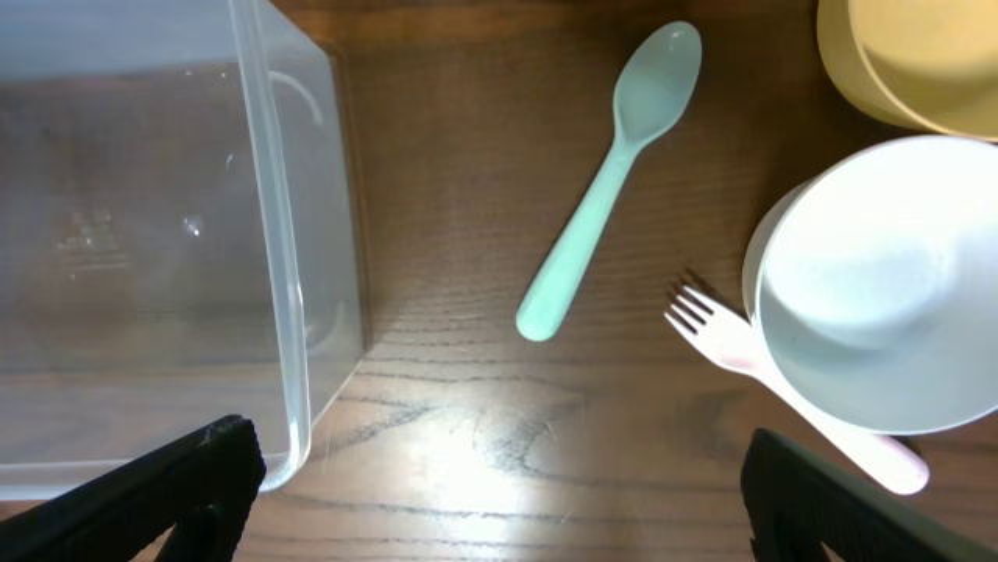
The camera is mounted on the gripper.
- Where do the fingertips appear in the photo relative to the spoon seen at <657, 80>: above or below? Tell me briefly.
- In the photo, the fingertips are below the spoon seen at <657, 80>.
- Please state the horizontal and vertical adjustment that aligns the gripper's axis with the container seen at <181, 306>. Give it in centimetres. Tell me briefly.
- Go 17.2cm to the left and 5.7cm down.
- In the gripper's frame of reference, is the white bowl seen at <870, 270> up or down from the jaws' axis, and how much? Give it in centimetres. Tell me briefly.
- It's 2.6cm down in the gripper's frame.
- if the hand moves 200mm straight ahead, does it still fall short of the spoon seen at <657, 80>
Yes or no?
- No
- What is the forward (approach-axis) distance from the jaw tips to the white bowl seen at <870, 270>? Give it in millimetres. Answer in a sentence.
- Moving straight along its axis, the tool tip reaches the level of the white bowl seen at <870, 270> after 151mm.
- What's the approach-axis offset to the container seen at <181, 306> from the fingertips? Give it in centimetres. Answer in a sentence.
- The along-axis distance from the fingertips to the container seen at <181, 306> works out to 17.0cm.
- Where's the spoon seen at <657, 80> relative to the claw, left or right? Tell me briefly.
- The spoon seen at <657, 80> lies to the gripper's right.
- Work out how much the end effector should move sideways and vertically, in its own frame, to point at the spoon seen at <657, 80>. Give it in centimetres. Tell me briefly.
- It's 7.3cm to the right and 5.8cm up.
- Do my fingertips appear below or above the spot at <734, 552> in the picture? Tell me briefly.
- The fingertips appear above the spot at <734, 552> in the picture.
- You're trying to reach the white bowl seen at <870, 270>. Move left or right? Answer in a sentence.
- The lateral correction needed for the white bowl seen at <870, 270> is to the right.
